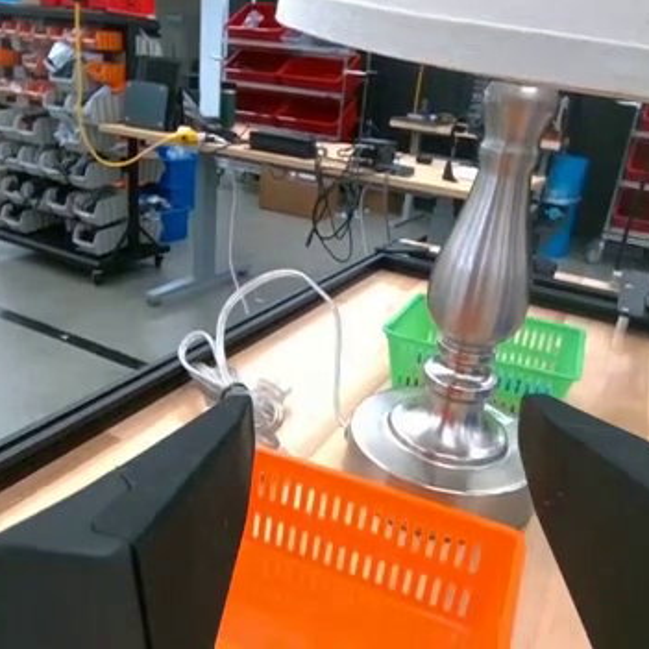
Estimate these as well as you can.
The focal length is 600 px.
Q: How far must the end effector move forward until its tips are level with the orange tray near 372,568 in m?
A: 0.141
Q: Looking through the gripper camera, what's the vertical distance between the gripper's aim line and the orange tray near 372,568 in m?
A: 0.161 down
